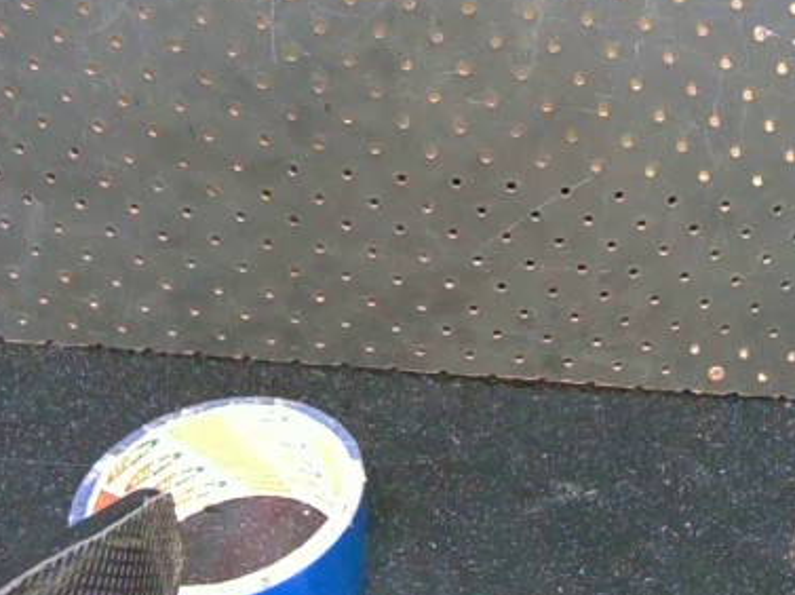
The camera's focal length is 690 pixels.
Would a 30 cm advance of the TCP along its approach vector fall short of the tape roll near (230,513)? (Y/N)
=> N.
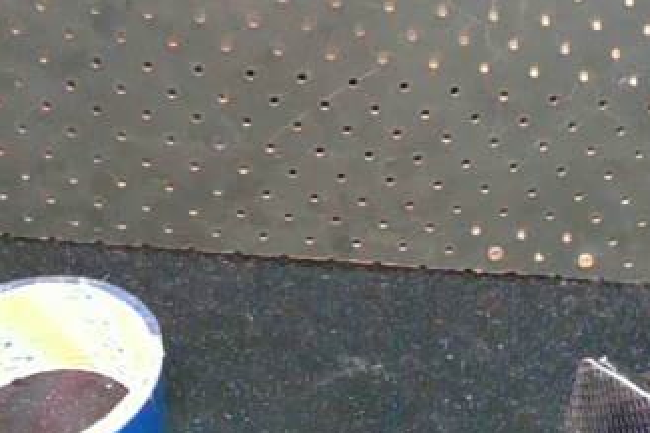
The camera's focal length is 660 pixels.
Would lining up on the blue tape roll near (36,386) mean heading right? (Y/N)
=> N.
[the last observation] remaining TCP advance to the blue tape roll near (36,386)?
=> 12.8 cm.
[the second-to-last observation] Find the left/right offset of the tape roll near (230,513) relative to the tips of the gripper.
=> Left by 10.8 cm.
